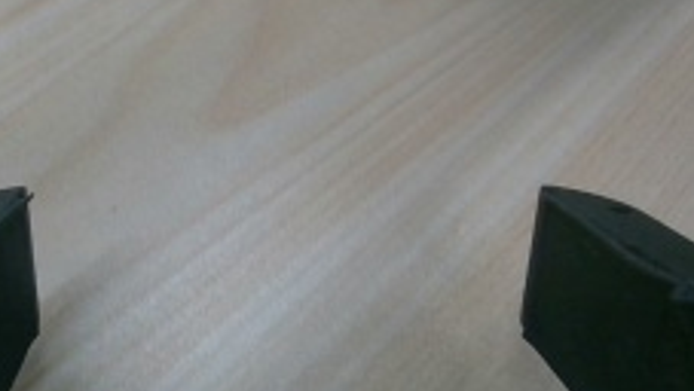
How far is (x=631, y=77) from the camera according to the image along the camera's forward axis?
0.537 ft

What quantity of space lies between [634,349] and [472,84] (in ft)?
0.27

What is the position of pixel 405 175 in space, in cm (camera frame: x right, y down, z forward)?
(1.1, -0.4, 13.5)

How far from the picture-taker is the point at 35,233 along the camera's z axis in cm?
11.1

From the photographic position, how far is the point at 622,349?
83mm

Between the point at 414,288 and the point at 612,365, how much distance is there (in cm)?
4.3

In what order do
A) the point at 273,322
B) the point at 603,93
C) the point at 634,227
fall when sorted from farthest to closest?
the point at 603,93, the point at 273,322, the point at 634,227

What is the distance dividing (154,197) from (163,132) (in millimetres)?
15

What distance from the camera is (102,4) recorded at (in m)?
0.14

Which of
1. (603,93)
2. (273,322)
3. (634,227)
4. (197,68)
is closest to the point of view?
(634,227)

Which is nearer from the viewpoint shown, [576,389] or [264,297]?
[576,389]

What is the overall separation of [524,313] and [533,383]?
12 millimetres

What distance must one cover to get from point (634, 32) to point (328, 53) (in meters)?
0.08

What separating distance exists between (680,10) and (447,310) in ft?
0.36

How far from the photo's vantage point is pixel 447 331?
120 mm

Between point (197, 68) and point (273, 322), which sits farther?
point (197, 68)

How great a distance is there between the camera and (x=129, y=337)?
106 mm

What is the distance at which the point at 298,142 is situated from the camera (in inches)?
5.27

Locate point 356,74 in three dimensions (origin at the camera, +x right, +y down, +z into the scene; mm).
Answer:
(1, -26, 146)

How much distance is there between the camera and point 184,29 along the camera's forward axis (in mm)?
143

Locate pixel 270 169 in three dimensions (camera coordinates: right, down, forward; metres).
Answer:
(-0.015, -0.005, 0.129)

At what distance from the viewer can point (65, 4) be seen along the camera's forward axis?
0.14 meters

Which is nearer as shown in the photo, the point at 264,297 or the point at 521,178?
the point at 264,297
